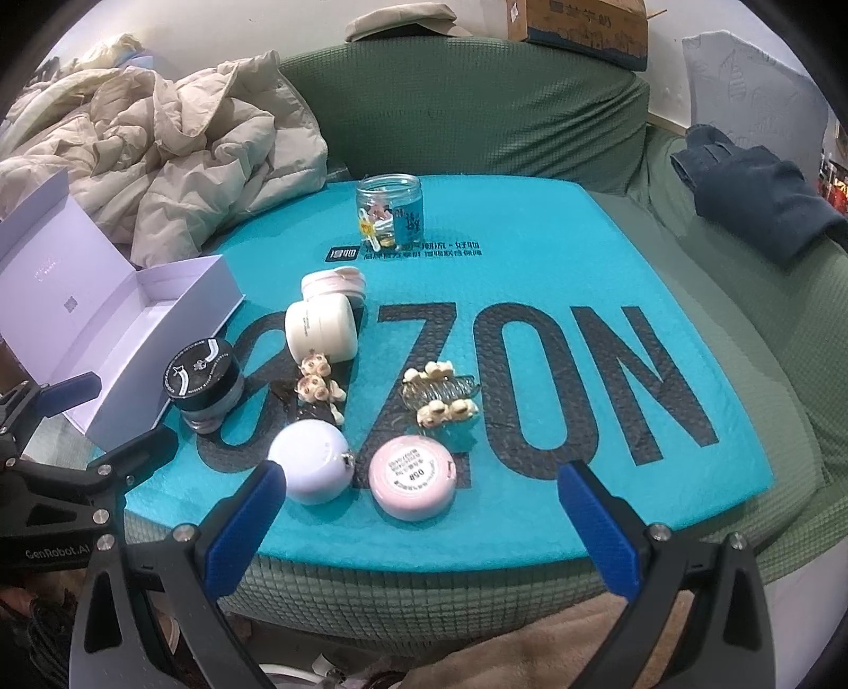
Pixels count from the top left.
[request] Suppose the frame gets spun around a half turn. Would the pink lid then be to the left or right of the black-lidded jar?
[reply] Left
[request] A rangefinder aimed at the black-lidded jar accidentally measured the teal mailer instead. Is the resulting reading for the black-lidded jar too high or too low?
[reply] Too high
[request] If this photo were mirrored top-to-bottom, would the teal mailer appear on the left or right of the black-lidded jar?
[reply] Right
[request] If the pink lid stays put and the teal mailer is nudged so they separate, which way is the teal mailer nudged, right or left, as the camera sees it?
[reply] Right
